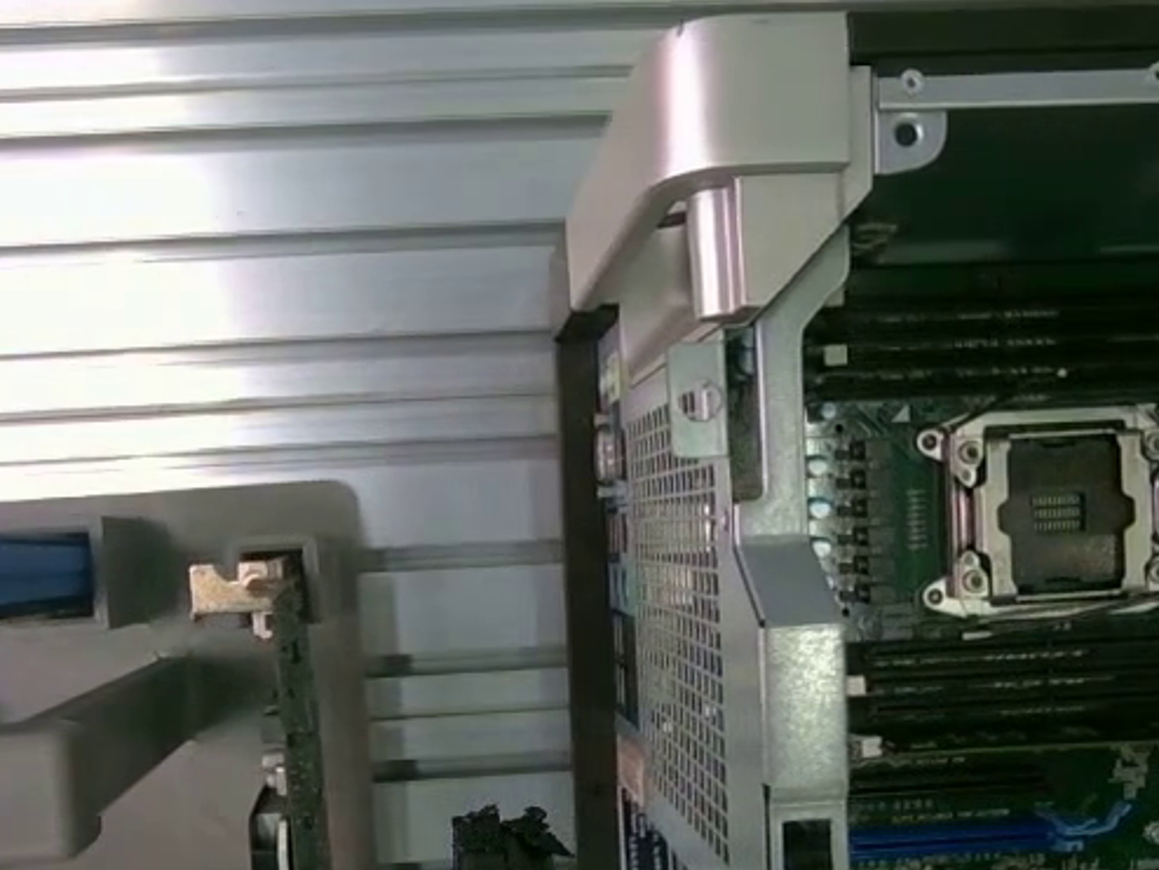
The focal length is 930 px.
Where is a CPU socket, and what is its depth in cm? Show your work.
Position in the image: (1059, 493)
Endpoints: (1053, 408), (1060, 614)
Apparent size = √((1060 - 1053)² + (614 - 408)²) = 206 px
True size ≈ 7.5 cm
Depth = focal length × true size / apparent size = 930 × 7.5 / 206 = 33.9 cm
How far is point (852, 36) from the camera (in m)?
0.18
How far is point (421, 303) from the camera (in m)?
0.34
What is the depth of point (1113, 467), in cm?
33.1
